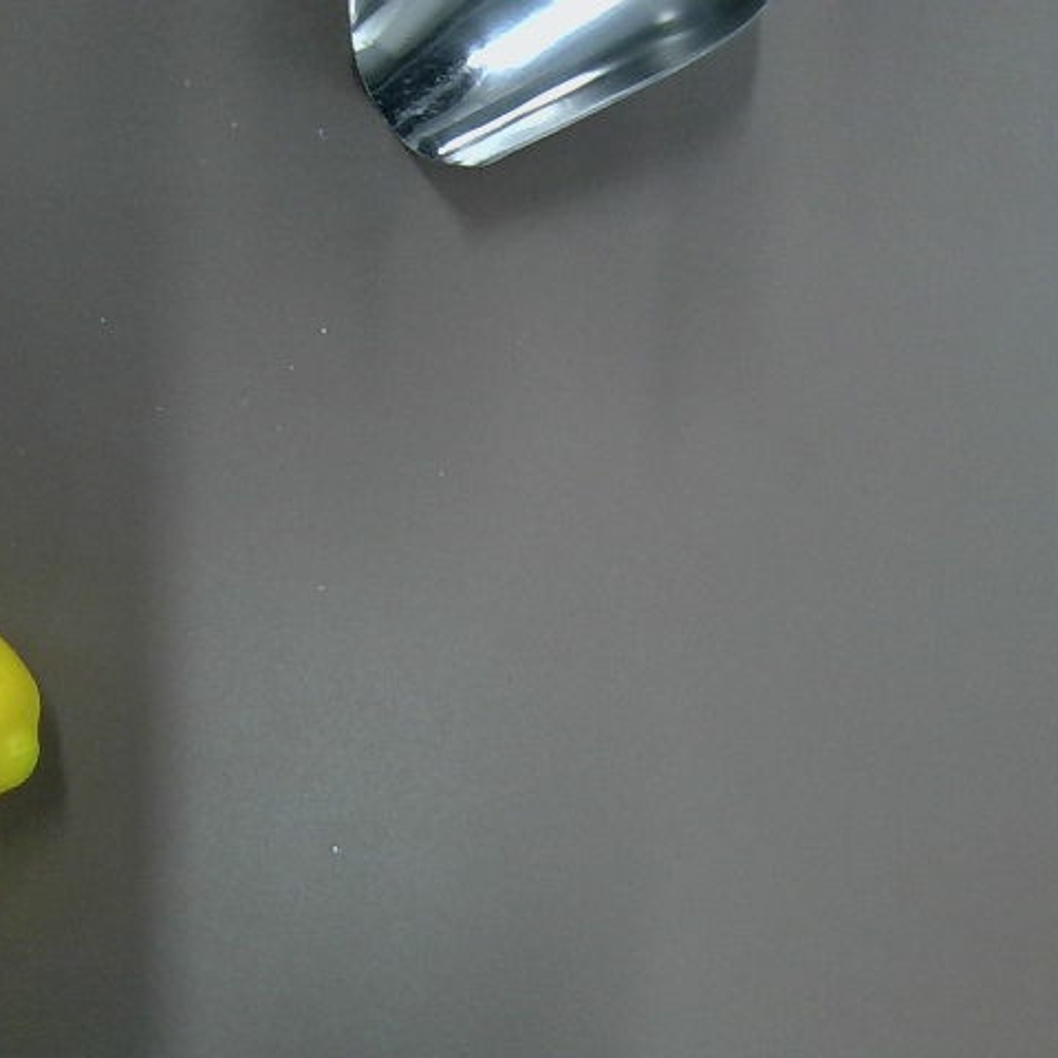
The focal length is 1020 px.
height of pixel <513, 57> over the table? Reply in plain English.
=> It's 0.019m up.
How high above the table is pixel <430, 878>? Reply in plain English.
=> It's 0.000m up.
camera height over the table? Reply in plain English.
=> It's 0.346m up.
